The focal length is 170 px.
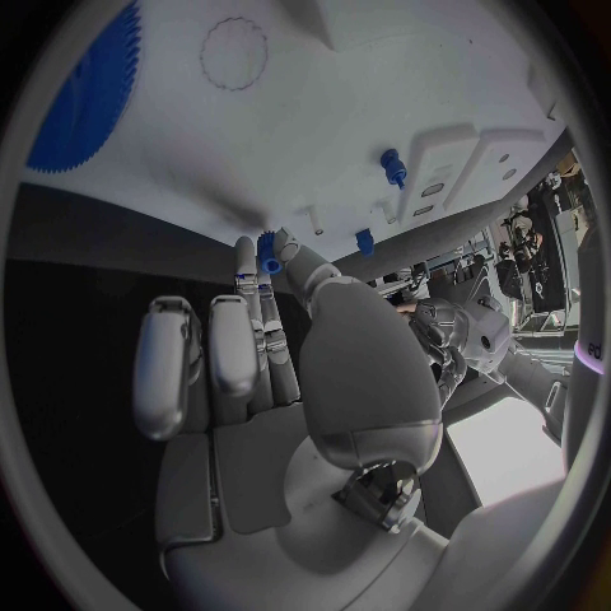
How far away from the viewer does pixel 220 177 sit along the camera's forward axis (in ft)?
0.260

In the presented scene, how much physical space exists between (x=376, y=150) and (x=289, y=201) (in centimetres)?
6.6

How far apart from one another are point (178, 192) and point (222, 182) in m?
0.026

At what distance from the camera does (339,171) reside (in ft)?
0.325

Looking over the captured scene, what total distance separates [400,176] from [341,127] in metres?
0.048

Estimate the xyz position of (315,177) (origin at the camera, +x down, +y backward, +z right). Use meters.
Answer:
(-0.067, -0.100, 0.009)

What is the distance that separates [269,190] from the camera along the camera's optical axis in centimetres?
10.1

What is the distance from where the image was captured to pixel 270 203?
113 millimetres

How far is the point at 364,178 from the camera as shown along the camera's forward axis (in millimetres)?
109

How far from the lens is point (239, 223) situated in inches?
4.82

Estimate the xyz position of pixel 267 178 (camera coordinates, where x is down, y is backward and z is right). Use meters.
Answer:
(-0.061, -0.092, -0.020)

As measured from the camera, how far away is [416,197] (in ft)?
0.416

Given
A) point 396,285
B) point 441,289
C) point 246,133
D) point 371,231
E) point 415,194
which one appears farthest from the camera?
point 396,285

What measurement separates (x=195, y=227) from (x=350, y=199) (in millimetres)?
124

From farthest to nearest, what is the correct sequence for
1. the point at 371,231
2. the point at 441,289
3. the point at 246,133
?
the point at 441,289 > the point at 371,231 > the point at 246,133

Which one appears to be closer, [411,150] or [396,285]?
[411,150]

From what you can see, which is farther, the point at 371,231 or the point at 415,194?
the point at 371,231

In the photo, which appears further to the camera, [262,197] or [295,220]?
[295,220]

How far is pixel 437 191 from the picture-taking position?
4.70 inches

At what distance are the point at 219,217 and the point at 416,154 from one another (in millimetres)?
142

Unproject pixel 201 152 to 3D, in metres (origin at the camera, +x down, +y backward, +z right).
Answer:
(-0.058, -0.061, -0.047)

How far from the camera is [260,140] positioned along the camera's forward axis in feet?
0.220

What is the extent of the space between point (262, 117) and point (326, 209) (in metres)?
0.089
